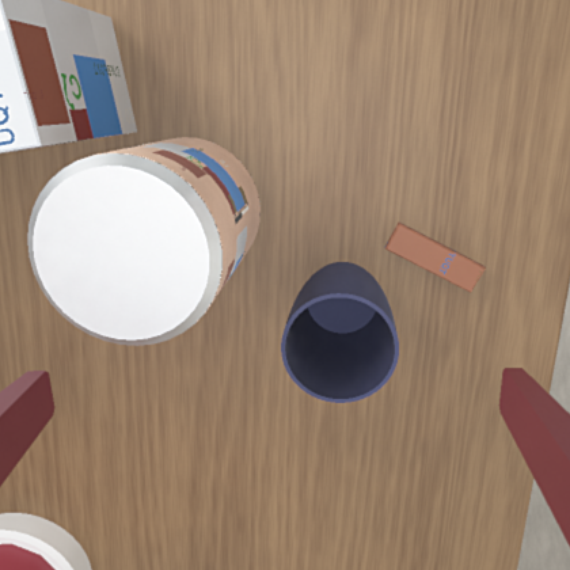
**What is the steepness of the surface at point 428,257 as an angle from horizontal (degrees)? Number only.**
0

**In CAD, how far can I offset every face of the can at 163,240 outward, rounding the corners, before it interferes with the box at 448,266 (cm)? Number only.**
7

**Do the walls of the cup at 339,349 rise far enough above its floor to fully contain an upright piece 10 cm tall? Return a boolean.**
False

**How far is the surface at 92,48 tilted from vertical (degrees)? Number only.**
0

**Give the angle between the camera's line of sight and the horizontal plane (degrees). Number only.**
73

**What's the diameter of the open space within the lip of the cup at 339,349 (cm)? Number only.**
5

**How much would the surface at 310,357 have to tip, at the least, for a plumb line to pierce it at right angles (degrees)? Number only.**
88

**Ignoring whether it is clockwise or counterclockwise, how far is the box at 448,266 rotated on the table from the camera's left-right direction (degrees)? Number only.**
26

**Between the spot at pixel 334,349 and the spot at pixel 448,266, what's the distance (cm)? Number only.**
7

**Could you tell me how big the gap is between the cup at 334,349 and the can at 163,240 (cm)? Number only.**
3

